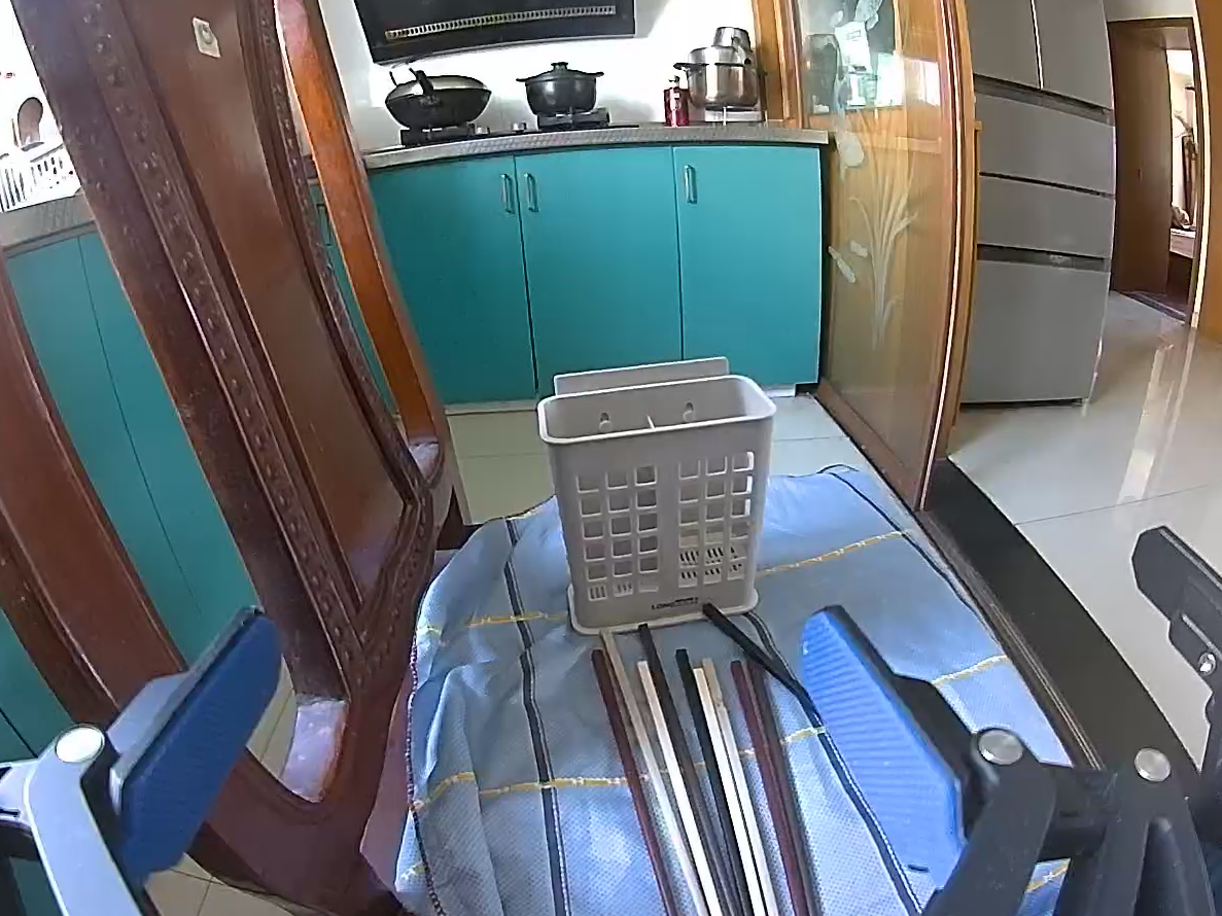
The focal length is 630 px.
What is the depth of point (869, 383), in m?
1.448
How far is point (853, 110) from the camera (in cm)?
131.2
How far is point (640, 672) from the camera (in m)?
0.387
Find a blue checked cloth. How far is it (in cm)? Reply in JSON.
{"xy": [527, 881], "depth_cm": 25.8}
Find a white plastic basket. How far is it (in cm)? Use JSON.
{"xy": [659, 454], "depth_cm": 37.0}
